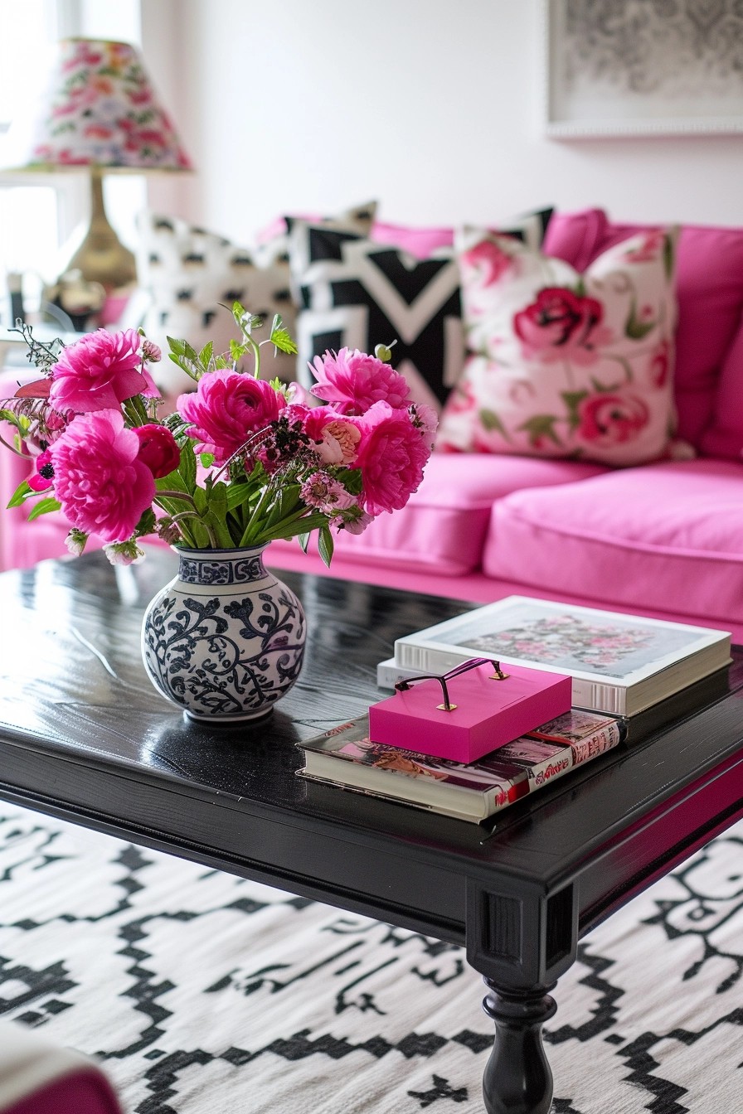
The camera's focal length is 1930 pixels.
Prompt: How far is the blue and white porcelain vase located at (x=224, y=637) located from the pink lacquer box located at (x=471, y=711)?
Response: 1.0 ft

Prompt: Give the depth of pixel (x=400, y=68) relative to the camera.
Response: 13.4 ft

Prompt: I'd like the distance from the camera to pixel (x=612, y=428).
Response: 10.8 ft

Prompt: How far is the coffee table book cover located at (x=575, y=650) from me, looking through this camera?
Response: 7.4 ft

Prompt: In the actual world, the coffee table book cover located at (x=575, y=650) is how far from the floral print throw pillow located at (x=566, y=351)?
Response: 3.7 ft

